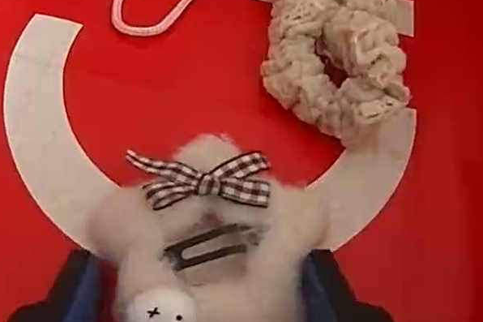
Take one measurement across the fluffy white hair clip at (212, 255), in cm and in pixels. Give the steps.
Actual size ≈ 5.2 cm
Edge pixels: (117, 271), (323, 237)
Size in the image = √((323 - 117)² + (271 - 237)²) = 209 px
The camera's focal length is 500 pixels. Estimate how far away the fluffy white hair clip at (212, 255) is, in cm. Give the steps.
Depth = focal length · actual size / size in the image = 500 · 5.2 / 209 = 12.4 cm
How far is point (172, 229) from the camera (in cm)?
11.8
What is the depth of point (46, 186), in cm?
13.8
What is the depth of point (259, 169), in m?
0.129
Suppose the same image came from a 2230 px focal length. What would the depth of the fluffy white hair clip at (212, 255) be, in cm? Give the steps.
Depth = focal length · actual size / size in the image = 2230 · 5.2 / 209 = 55.5 cm
